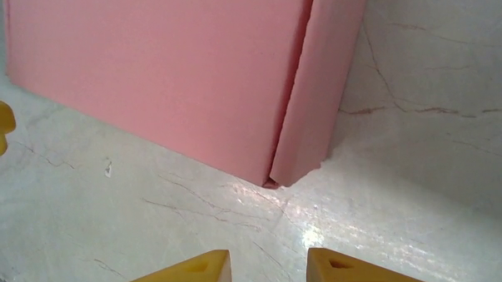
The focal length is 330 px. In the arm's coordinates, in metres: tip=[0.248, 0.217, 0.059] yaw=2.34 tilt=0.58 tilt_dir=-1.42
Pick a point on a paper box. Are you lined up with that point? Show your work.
Paper box: at (157, 51)
Going straight down, the gripper lands at: (323, 213)
Error right in the picture ≈ -0.041 m
Error up in the picture ≈ 0.064 m
Picture right, in the arm's axes = (cos(yaw), sin(yaw)) = (cos(2.34), sin(2.34)) = (-0.696, 0.718)
Picture up, in the arm's axes = (-sin(yaw), cos(yaw)) = (-0.718, -0.696)
Move = error right * picture right + error up * picture up = -0.041 * (-0.696, 0.718) + 0.064 * (-0.718, -0.696) = (-0.017, -0.074) m
New position = tip + move = (0.248, 0.217) + (-0.017, -0.074) = (0.231, 0.143) m
Length of the move = sqrt((-0.017)^2 + (-0.074)^2) = 0.076 m
Lined up (within 0.02 m)? 0.076 >= 0.02, so no
